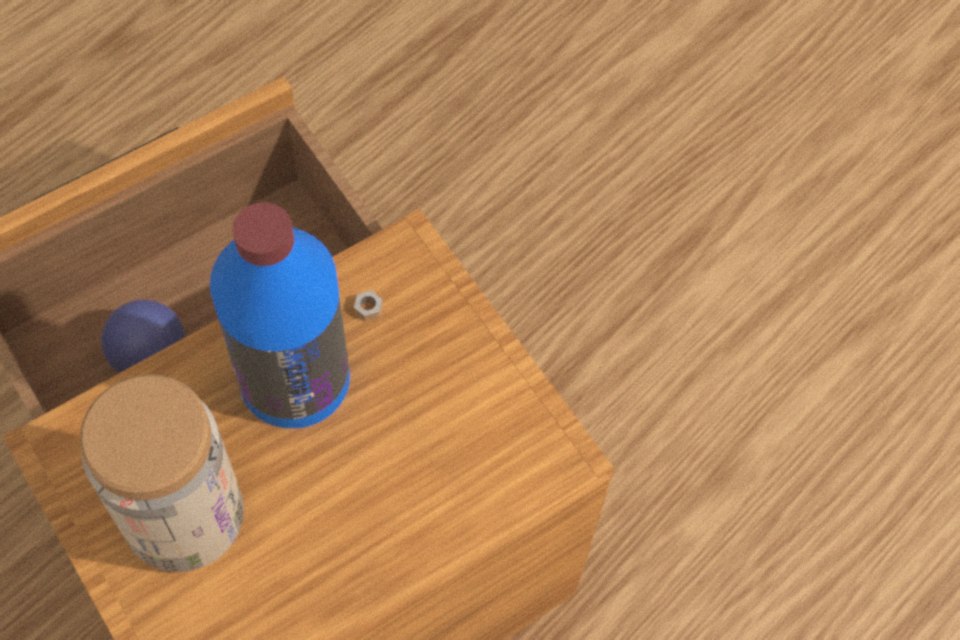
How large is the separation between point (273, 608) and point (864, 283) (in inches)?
24.51

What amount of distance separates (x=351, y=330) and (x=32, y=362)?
0.855ft

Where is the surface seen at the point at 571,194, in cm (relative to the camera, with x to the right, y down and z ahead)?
(8.0, -10.9, 122.9)

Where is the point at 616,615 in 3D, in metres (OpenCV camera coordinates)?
(0.102, 0.222, 1.059)

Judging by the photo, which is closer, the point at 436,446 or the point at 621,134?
the point at 436,446

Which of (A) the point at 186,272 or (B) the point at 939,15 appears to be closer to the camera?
(A) the point at 186,272

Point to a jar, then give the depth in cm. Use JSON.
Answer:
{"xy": [162, 472], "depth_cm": 70.3}

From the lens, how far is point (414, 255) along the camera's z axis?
2.998 feet

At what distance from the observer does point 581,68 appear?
50.84 inches

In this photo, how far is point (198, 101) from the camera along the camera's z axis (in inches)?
49.74

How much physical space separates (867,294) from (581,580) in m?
0.354

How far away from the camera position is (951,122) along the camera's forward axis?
127.4cm

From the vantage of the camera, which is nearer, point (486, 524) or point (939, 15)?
point (486, 524)

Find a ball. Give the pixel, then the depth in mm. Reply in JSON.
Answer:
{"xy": [139, 333], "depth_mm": 948}

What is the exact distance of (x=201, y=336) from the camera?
34.77 inches

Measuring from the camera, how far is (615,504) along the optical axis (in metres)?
1.099

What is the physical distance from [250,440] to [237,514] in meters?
0.061

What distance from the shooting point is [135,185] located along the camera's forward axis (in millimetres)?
971

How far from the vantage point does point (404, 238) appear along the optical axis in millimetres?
919
